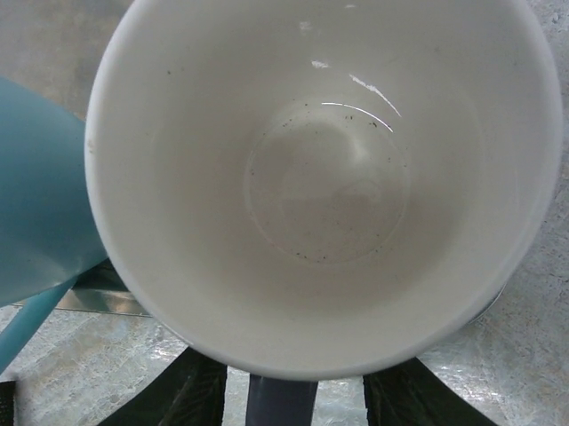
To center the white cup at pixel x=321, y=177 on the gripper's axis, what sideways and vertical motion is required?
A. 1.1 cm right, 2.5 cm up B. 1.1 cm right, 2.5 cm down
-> A
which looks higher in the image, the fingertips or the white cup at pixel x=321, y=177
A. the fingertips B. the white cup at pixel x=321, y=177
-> B
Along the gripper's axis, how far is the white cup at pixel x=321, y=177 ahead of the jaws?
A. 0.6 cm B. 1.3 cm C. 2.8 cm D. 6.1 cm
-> D
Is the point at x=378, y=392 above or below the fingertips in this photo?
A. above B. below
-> B
